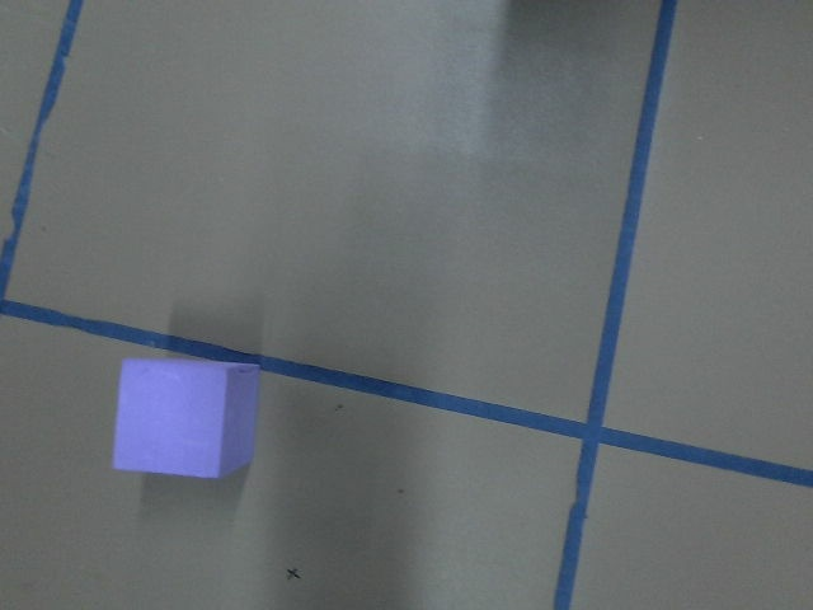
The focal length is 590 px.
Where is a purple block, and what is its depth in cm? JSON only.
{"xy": [187, 412], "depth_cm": 31.5}
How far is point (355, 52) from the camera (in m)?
0.395
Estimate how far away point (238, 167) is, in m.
0.392
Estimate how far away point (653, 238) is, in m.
0.374
